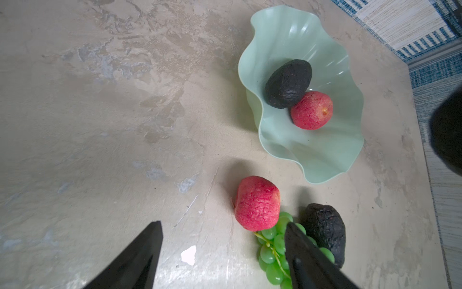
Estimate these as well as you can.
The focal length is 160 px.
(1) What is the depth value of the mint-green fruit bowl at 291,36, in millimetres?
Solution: Looks like 248 mm.
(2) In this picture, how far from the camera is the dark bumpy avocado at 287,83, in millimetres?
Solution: It's 221 mm away.
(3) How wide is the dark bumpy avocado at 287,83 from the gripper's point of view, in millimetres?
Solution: I'd estimate 53 mm.
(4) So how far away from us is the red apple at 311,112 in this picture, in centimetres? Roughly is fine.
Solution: About 24 cm from the camera.
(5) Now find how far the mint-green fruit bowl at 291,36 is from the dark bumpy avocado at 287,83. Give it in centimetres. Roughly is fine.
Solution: Roughly 8 cm in a straight line.
